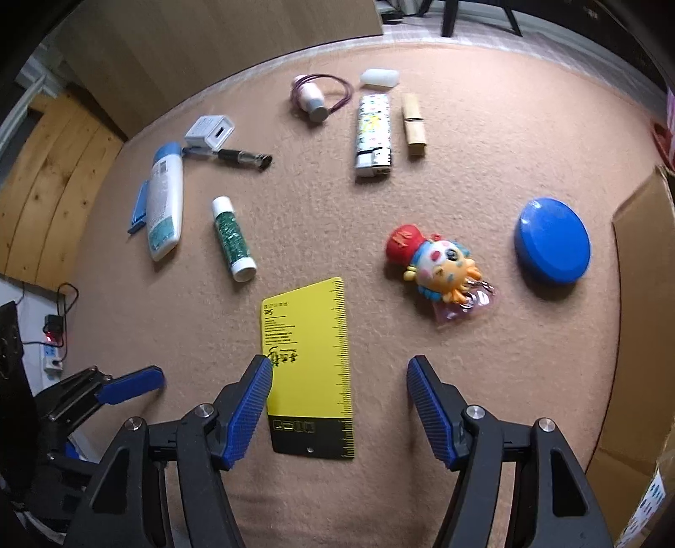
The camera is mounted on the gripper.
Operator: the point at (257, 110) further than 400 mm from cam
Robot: No.
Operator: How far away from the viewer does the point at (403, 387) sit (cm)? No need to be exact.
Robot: Around 12 cm.
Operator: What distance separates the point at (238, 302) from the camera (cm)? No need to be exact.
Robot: 15 cm or so.
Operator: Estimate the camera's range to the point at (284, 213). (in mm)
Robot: 159 mm from the camera.
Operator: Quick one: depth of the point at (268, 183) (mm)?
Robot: Depth: 171 mm.
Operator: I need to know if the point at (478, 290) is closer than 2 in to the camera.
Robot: No.
